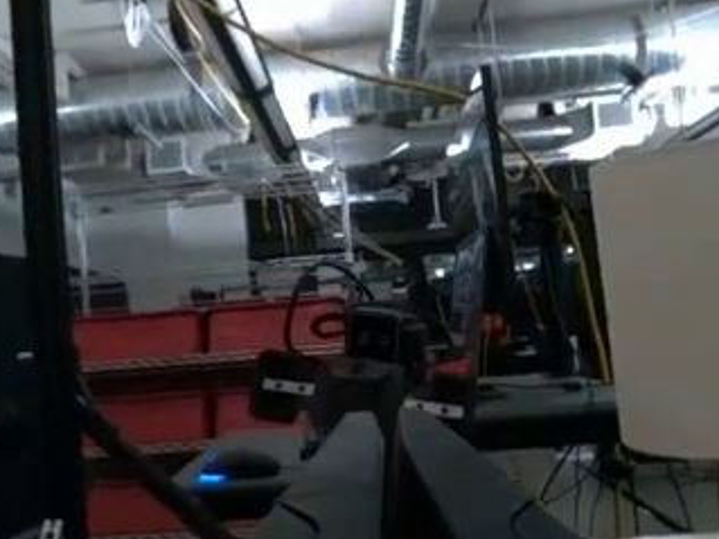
* **spatial distance the spot at <192, 102> to the spot at <231, 179> (metres):** 0.64
* **deeper of the spot at <231, 179> and the spot at <359, 5>:** spot at <231, 179>
* **the spot at <659, 307> z distance from camera (metres):** 0.60
